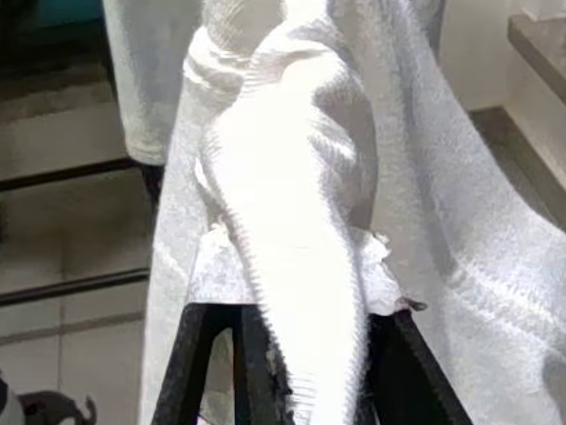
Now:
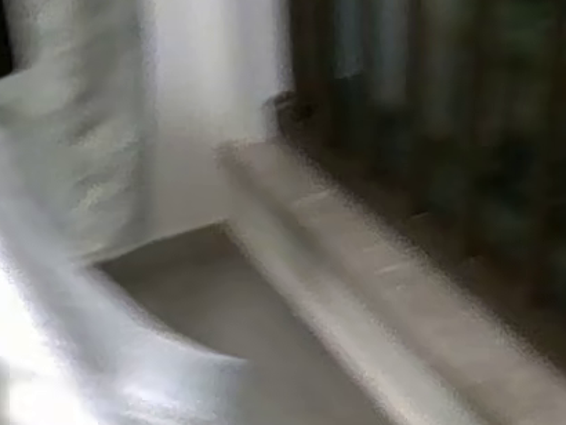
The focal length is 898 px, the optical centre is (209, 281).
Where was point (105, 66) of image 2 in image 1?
out of view
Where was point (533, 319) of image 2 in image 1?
out of view
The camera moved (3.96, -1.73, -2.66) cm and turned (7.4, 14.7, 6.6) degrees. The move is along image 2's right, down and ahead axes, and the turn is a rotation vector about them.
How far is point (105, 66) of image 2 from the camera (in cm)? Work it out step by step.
Match in image 1: out of view, so can't triangulate
Estimated depth: about 101.5 cm
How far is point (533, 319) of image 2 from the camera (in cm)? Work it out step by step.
Match in image 1: out of view, so can't triangulate
Estimated depth: about 103.1 cm
